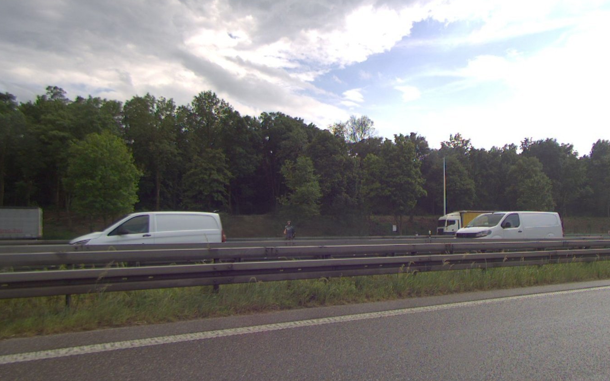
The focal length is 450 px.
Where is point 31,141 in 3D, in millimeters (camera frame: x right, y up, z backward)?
(-33901, 5743, -60271)

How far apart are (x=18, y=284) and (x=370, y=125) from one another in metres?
69.5

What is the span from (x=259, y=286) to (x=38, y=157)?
224 ft

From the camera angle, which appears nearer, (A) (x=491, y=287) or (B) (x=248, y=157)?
(A) (x=491, y=287)

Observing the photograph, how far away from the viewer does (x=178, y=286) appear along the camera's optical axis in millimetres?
7491

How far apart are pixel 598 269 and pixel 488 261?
3.61 meters

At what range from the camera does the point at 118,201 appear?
3465 cm

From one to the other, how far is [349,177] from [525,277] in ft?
170

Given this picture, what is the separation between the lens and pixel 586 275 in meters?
10.2

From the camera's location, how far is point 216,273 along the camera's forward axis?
22.9 ft

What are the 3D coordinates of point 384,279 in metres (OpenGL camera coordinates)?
(1.52, -1.62, -8.38)

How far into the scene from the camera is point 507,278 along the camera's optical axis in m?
9.18

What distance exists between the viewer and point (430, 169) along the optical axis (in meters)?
73.3

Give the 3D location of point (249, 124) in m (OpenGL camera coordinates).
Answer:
(-8.40, 9.84, -71.65)

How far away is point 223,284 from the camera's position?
7.51 metres

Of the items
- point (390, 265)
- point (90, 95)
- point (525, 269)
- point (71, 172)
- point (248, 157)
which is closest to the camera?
point (390, 265)

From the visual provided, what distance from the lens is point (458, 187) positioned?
7399 centimetres

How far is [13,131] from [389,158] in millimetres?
46378

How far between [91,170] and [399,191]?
26.1 metres

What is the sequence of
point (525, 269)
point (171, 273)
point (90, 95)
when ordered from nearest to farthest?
point (171, 273)
point (525, 269)
point (90, 95)

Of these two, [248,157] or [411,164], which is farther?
[248,157]

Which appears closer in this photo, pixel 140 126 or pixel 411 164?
pixel 411 164

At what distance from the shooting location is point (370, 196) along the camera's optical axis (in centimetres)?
4493
